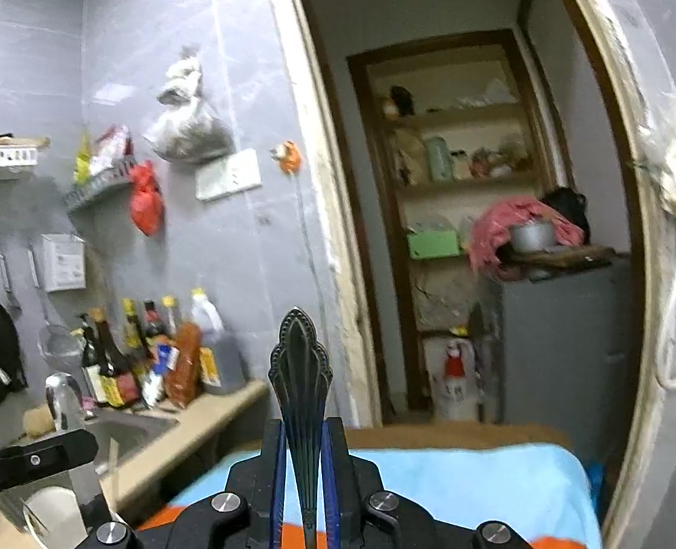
Looking at this photo, what's the depth of the surface at (100, 189)? No need to be exact. Use a full sentence.
The surface at (100, 189) lies at roughly 83 centimetres from the camera.
Tell me the distance between the camera and the surface at (453, 150). No need to be exact. Use a full sentence.
The depth of the surface at (453, 150) is 192 centimetres.
Now determine: the surface at (321, 322) or the surface at (539, 195), which is farther from the camera? Use a full sentence.
Of the two, the surface at (321, 322) and the surface at (539, 195), the farther is the surface at (539, 195).
